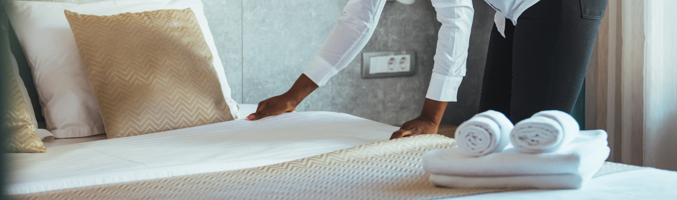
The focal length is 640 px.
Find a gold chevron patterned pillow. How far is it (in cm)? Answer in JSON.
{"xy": [150, 70], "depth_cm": 179.7}
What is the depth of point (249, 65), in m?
2.61
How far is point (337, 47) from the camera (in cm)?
199.2
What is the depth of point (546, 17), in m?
1.63
